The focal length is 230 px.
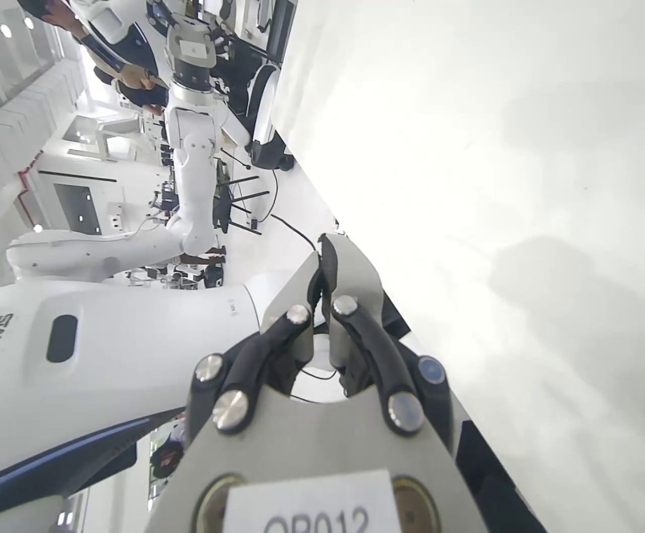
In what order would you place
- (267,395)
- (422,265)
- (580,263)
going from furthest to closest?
(422,265) > (580,263) > (267,395)

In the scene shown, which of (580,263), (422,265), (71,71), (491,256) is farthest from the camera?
(71,71)

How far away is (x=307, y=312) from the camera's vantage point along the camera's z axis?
3.31 inches

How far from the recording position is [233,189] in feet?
9.67

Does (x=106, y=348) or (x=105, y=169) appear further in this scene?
(x=105, y=169)

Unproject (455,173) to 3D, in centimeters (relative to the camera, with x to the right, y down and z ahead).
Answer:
(12.4, -7.9, 22.6)

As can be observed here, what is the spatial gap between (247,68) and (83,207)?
429.6 cm

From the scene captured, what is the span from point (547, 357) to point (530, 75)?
0.719 ft

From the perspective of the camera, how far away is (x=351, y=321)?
3.15 inches

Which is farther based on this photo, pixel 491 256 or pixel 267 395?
pixel 491 256

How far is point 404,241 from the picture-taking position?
277 mm

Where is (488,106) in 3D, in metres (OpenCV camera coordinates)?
(0.140, -0.131, 0.203)

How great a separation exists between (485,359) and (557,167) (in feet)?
0.55

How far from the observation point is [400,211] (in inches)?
11.16

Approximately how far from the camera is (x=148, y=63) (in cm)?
117.8

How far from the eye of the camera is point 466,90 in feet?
0.72

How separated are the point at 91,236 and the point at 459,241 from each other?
71.0 cm

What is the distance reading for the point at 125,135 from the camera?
3.82 metres

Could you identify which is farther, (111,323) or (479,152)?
(111,323)

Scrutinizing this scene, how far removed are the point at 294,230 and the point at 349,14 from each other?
163.0 cm

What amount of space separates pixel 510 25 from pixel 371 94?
16.9 cm

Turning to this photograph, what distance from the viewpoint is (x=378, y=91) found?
31.1cm

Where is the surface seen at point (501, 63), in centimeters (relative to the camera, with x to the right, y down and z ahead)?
(14.5, -16.2, 19.5)
